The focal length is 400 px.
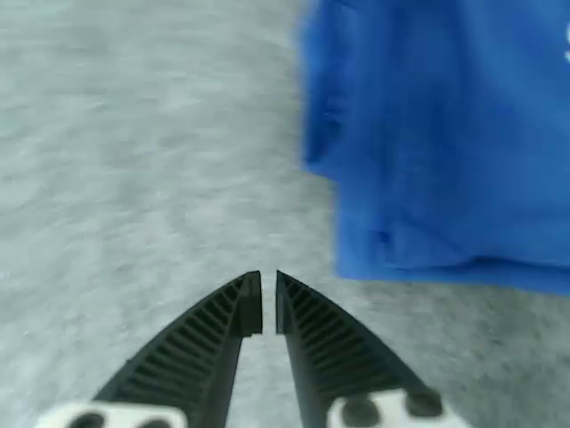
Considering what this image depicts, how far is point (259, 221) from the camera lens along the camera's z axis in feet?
0.664

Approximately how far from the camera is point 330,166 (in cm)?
19.5

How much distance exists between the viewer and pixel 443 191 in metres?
0.193

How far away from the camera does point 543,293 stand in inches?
7.69

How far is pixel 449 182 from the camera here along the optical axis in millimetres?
192

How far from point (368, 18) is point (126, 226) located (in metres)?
0.156

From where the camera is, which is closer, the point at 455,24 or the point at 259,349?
the point at 455,24

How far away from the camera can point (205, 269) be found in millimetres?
207

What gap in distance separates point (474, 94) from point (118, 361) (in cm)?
22.3

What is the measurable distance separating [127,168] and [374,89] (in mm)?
128

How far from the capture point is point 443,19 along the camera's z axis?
0.183 m

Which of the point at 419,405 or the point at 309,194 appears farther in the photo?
the point at 309,194

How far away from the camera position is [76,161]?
20.7cm

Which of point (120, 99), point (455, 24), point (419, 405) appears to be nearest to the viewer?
point (419, 405)

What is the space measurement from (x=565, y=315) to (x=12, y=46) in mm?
306

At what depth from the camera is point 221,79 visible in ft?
0.649

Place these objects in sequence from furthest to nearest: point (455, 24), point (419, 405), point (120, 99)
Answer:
point (120, 99) > point (455, 24) > point (419, 405)

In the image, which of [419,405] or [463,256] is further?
[463,256]

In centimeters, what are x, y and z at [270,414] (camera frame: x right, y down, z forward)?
(-0.7, 10.5, 21.3)

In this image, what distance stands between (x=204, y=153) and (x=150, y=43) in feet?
0.195

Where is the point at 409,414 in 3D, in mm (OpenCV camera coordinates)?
(23, 36, 74)

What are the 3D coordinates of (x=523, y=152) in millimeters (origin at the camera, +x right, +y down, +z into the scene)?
(109, -28, 184)

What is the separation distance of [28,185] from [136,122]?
6.7 centimetres
